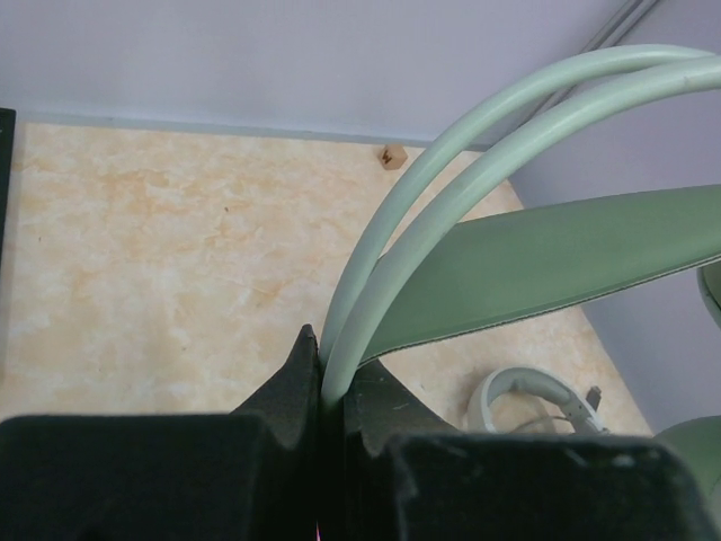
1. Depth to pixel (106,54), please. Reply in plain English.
The distance from the camera to pixel (106,54) is 53.8 cm.
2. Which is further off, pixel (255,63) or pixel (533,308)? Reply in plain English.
Depth comparison of pixel (255,63) and pixel (533,308): the farther is pixel (255,63).
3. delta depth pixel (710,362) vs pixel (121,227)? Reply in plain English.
The distance from the camera to pixel (710,362) exceeds that to pixel (121,227) by 20.6 cm.
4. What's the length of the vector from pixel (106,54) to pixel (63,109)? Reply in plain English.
Measured in 3D, the distance from pixel (106,54) to pixel (63,109) is 9.3 cm.
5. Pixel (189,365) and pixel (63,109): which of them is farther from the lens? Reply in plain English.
Comparing pixel (63,109) and pixel (189,365), the more distant object is pixel (63,109).
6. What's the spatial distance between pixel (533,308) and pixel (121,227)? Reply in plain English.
A string stretched from pixel (533,308) to pixel (121,227) would measure 52.7 cm.
